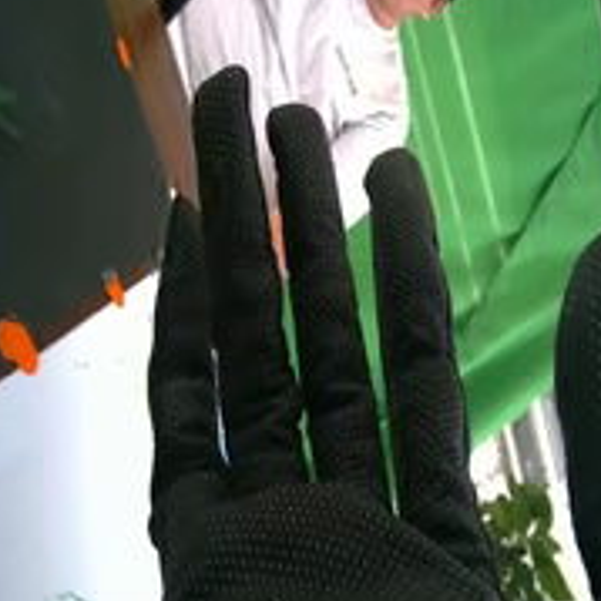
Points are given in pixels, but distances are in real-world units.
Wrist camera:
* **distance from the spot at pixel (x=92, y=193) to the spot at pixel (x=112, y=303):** 5 centimetres
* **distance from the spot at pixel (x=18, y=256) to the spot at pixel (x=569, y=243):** 171 centimetres
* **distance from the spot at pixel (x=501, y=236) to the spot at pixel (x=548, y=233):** 18 centimetres
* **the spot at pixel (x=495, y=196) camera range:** 143 centimetres
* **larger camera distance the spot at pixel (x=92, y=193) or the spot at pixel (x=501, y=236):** The spot at pixel (x=501, y=236)
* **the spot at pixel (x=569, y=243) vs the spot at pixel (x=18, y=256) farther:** The spot at pixel (x=569, y=243)
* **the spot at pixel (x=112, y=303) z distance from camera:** 28 centimetres
